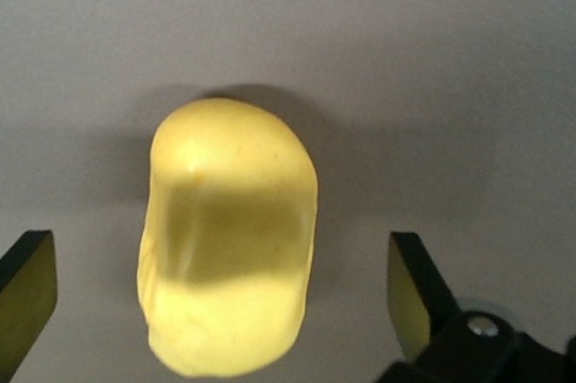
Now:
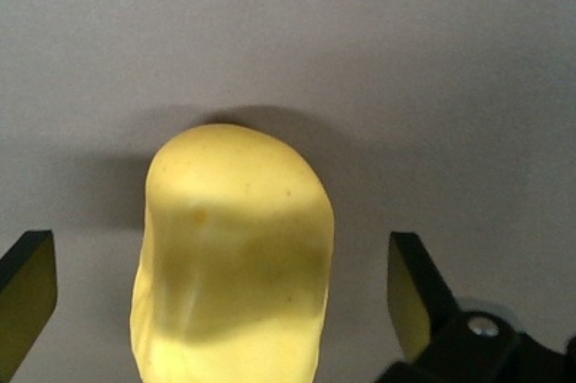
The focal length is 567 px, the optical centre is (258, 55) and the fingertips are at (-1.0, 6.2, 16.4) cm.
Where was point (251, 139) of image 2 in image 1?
[243, 110]
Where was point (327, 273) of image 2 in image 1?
[311, 230]
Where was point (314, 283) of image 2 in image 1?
[299, 236]
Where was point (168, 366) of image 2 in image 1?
[170, 308]
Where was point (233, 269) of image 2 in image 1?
[227, 224]
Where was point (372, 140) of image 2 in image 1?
[354, 115]
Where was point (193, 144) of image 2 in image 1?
[192, 115]
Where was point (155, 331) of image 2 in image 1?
[159, 279]
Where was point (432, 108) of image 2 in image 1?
[407, 86]
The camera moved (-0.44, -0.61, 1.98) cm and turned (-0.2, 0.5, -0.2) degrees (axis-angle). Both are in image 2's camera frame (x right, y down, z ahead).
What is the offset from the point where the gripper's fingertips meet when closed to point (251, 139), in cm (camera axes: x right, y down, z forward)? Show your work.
Same point in image 1: (243, 110)
Lens distortion: small
Without the rotation = (243, 110) rotated by (0.2, -0.5, 0.2) degrees = (238, 108)
Shift in y = 108 - 139 = -31 px
Pixels from centre = 108 - 55 = 53 px
Depth = (focal length * move down - pixels from centre * move ahead) / shift = (567 * (-0.61) - 53 * 1.98) / (-31) = (-345.87 - 104.94) / (-31) = -450.81 / (-31) = 14.5 cm
Right of the camera = (x - centre x) * depth / focal length = (251 - 258) * 14.5 / 567 = -0.2 cm
Down from the camera = (y - centre y) * depth / focal length = (139 - 55) * 14.5 / 567 = 2.1 cm
From the fingertips = (right, down, depth) - fingertips = (-0.2, 2.1, 14.5) - (-1.0, 6.2, 16.4) = (0.8, -4.1, -1.9) cm
Between the fingers? no
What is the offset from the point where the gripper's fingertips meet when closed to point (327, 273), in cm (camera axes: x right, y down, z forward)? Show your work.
Same point in image 1: (311, 230)
Lens distortion: small
Without the rotation = (311, 230) rotated by (0.2, -0.5, 0.2) degrees = (305, 228)
Shift in y = 228 - 273 = -45 px
Pixels from centre = 228 - 55 = 173 px
Depth = (focal length * move down - pixels from centre * move ahead) / shift = (567 * (-0.61) - 173 * 1.98) / (-45) = (-345.87 - 342.54) / (-45) = -688.41 / (-45) = 15.3 cm
Right of the camera = (x - centre x) * depth / focal length = (327 - 258) * 15.3 / 567 = 1.9 cm
Down from the camera = (y - centre y) * depth / focal length = (273 - 55) * 15.3 / 567 = 5.9 cm
From the fingertips = (right, down, depth) - fingertips = (1.9, 5.9, 15.3) - (-1.0, 6.2, 16.4) = (2.9, -0.3, -1.1) cm
Between the fingers? maybe
